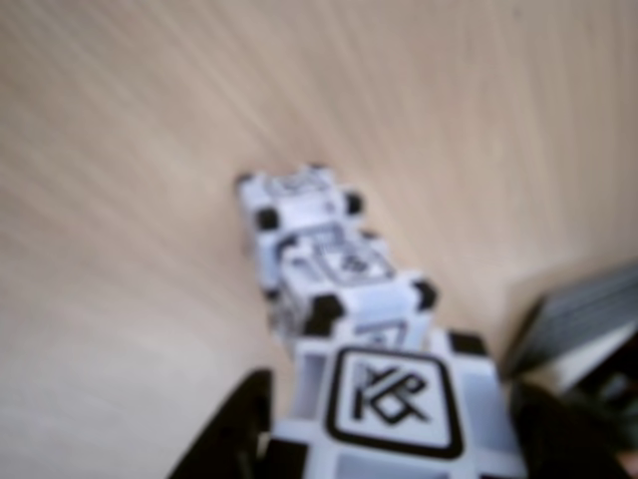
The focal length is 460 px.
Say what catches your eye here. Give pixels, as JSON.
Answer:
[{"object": "cube", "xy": [394, 409]}]

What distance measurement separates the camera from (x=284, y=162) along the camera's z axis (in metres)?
0.19

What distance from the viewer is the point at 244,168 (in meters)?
0.19
